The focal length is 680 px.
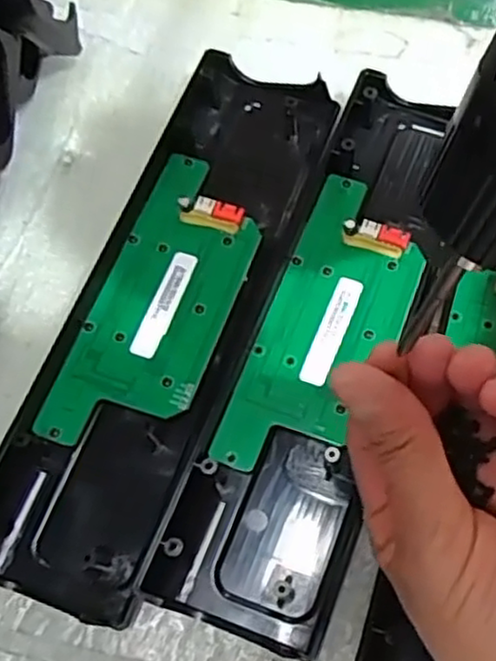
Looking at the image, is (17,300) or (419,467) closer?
(419,467)

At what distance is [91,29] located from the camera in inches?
14.52

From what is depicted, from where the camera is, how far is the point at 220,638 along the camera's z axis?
249 millimetres

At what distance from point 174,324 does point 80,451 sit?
0.063 metres

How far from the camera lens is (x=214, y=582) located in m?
0.253

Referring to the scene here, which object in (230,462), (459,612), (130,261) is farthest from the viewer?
(130,261)

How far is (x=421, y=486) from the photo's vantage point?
17.0 cm

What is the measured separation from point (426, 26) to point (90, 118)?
178 mm

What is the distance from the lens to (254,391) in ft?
0.898

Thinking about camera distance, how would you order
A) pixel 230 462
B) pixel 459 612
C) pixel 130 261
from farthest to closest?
pixel 130 261 → pixel 230 462 → pixel 459 612

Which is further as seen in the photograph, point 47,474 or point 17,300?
point 17,300

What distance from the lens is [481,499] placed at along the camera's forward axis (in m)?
0.197

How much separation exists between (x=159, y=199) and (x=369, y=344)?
0.116 meters

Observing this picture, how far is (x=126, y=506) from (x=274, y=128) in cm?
18.7

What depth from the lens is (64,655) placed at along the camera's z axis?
254 millimetres

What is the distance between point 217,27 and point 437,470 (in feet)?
0.932

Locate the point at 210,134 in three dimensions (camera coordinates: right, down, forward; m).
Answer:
(-0.016, -0.093, 0.331)

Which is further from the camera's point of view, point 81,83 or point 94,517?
point 81,83

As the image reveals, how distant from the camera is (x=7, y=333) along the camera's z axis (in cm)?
30.8

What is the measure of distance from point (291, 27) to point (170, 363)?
0.198 meters

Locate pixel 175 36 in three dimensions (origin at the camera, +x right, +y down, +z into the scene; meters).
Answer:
(-0.036, -0.152, 0.366)

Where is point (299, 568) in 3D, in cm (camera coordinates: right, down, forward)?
(2.0, 8.9, 25.4)

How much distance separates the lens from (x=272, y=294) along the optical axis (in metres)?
0.292
